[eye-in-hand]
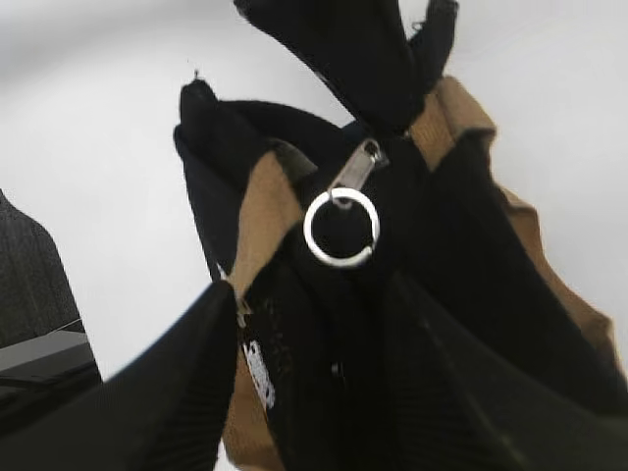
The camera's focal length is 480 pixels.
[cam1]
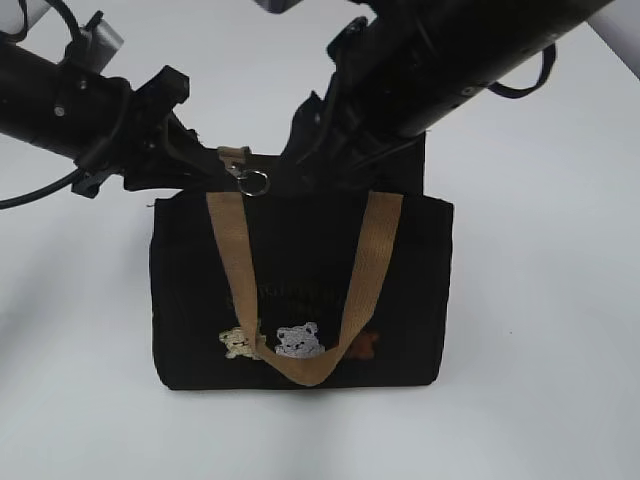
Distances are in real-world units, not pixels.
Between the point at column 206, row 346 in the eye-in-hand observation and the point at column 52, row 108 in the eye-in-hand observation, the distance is 380 millimeters.
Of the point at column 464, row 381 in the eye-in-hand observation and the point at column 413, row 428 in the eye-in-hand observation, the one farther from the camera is the point at column 413, row 428 in the eye-in-hand observation.
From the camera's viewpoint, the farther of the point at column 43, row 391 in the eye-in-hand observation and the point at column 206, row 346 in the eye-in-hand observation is the point at column 43, row 391 in the eye-in-hand observation.
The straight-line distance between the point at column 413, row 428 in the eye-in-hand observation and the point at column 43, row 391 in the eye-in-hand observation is 682 millimeters.
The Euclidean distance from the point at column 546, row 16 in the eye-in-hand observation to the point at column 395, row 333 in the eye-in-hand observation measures 370 millimeters.
